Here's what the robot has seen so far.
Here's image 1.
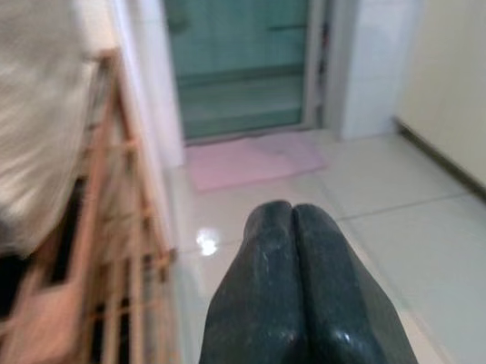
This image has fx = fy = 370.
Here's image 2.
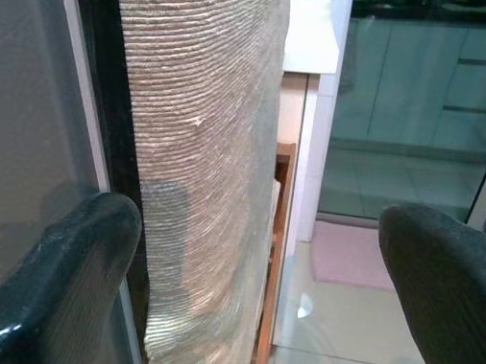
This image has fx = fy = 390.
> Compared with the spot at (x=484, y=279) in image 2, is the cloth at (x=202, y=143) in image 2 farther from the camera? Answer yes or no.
Yes
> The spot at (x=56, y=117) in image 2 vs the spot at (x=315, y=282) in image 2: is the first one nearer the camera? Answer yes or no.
Yes
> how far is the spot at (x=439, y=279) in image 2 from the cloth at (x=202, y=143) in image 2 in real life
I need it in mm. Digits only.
84
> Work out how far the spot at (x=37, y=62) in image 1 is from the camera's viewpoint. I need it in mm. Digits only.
352
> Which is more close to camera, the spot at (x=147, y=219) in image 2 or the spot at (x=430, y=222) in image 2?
spot at (x=430, y=222) in image 2
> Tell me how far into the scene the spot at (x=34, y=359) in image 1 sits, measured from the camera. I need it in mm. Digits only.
236
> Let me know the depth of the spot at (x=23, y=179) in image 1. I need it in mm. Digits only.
276
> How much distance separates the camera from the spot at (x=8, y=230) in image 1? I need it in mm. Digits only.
254
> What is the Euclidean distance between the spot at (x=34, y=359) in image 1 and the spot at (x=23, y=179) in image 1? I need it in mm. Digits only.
125
